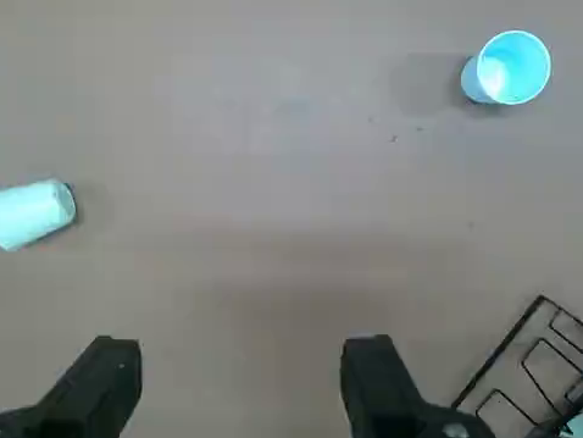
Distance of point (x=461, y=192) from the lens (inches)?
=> 23.6 inches
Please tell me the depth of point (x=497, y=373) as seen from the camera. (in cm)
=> 62.6 centimetres
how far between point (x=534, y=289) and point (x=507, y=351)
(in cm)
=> 8.7 centimetres
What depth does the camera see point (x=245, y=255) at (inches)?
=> 24.0 inches
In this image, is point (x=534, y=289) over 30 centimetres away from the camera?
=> yes
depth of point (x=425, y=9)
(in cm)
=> 56.8 centimetres
